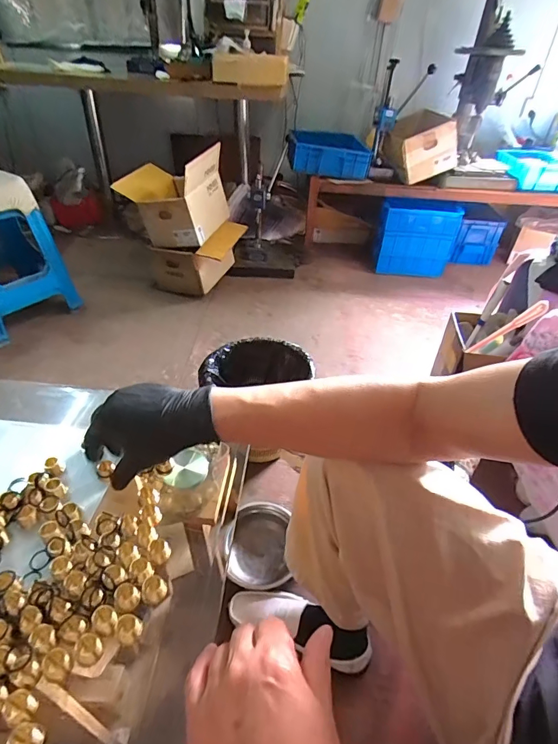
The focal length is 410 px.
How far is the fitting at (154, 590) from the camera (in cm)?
36.1
